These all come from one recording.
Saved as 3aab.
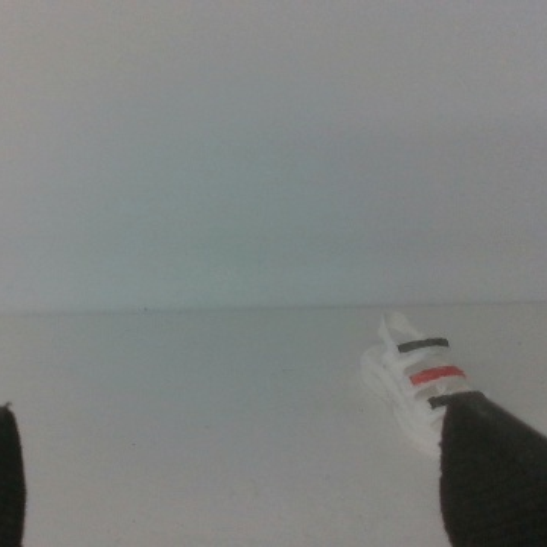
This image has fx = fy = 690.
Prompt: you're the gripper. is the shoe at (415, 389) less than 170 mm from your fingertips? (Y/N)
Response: N

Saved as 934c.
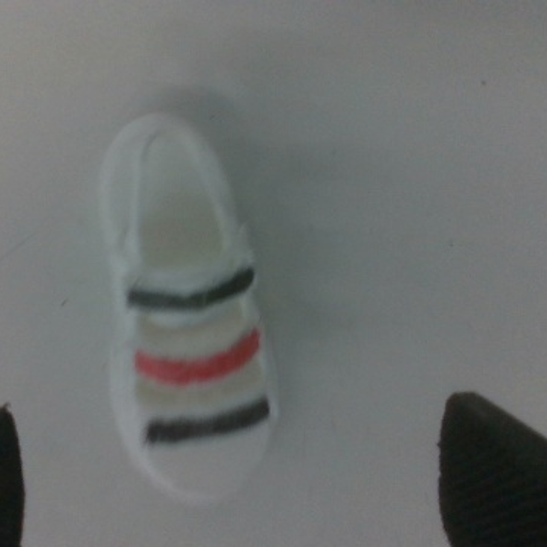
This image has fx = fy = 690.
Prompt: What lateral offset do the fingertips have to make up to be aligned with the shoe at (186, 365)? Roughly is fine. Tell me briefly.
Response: Best guess: 13 mm left.

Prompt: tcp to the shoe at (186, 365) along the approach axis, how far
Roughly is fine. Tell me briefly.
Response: 111 mm forward.

